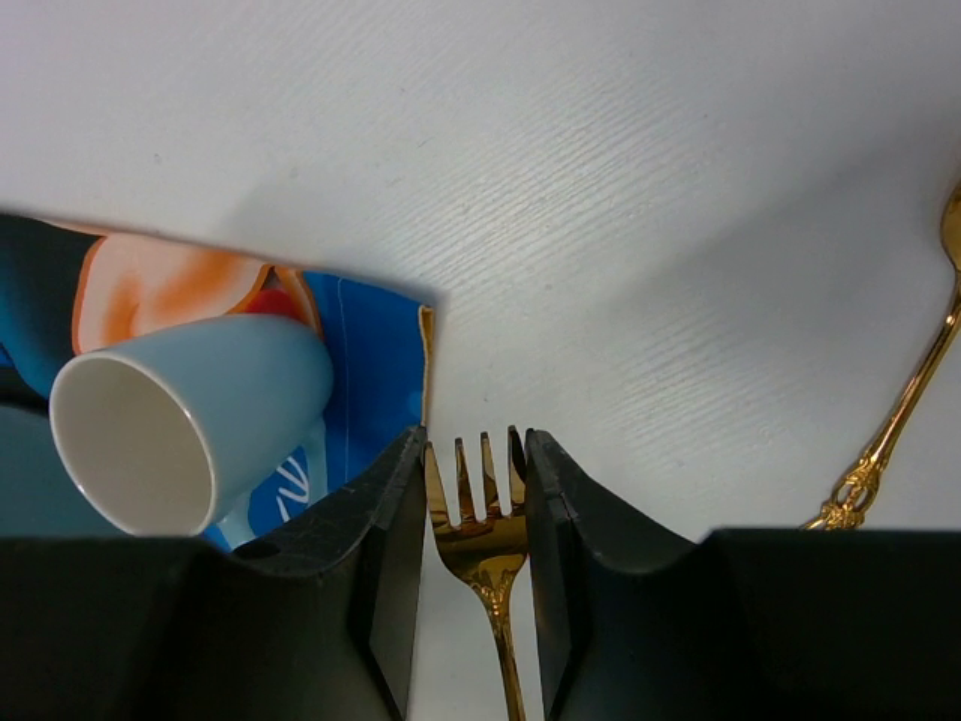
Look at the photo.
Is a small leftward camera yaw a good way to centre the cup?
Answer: Yes
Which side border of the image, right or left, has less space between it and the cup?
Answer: Left
